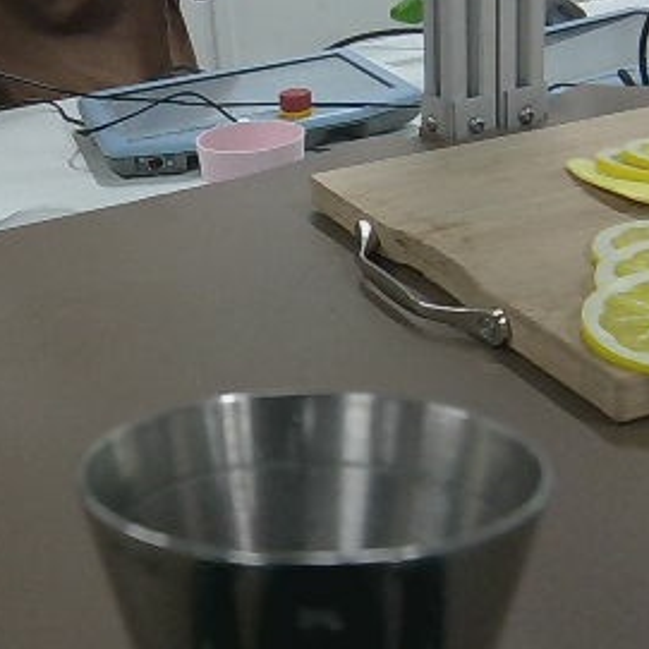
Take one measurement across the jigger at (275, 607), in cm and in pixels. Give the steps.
Real size ≈ 5.5 cm
Endpoints: (120, 607), (506, 607)
Apparent size = 506 − 120 = 386 px
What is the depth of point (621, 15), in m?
1.237
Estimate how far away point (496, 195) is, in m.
0.501
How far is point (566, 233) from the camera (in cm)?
45.2
